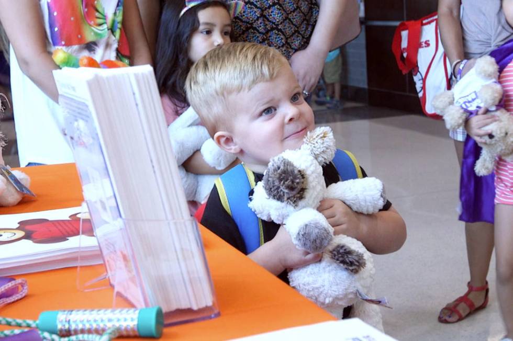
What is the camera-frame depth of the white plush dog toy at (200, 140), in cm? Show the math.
Edge pixels: (168, 128), (214, 181)
True size across the view: about 15.3 cm
Apparent size = sqrt((214 - 168)^2 + (181 - 128)^2) = 70 px
Focal length: about 1510 px
Distance from the camera = focal length * true size / apparent size = 1510 * 15.3 / 70 = 330.0 cm
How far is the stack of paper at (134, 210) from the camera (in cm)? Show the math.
Edge pixels: (99, 68), (173, 323)
True size across the view: about 33.9 cm
Apparent size = sqrt((173 - 99)^2 + (323 - 68)^2) = 266 px
Distance from the camera = focal length * true size / apparent size = 1510 * 33.9 / 266 = 192.4 cm
